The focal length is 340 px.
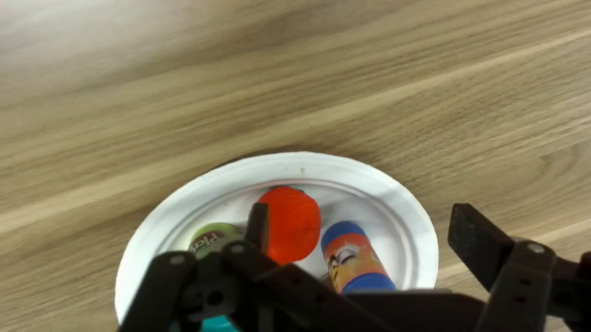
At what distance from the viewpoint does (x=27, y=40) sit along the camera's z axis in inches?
6.32

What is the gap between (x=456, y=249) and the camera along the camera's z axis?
15.4 centimetres

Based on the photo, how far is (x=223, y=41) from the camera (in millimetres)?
175

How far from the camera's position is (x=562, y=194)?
0.854ft

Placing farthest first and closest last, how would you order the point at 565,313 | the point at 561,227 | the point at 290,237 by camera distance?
the point at 561,227 > the point at 290,237 > the point at 565,313

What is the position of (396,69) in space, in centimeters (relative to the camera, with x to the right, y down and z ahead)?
(5.7, -5.7, 19.6)

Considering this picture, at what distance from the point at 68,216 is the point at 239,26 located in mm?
151

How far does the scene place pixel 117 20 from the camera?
0.163 m

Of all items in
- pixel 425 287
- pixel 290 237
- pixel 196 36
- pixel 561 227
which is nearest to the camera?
pixel 196 36

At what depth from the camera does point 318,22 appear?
0.178 metres

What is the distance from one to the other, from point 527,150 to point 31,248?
33.1 centimetres

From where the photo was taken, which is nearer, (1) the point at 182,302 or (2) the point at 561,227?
(1) the point at 182,302

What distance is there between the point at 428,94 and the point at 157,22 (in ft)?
0.512

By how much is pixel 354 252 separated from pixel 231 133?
0.104 metres

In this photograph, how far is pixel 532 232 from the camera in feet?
0.897

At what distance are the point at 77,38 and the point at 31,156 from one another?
72 mm

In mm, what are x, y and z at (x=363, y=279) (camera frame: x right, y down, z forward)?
(37, 62, 188)

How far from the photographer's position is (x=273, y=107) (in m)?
0.194

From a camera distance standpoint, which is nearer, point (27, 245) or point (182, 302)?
point (182, 302)

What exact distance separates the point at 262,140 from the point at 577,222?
0.880 ft

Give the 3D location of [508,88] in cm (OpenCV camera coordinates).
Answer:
(13.2, -5.0, 21.3)

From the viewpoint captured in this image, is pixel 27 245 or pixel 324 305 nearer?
pixel 324 305

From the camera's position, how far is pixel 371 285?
184 mm
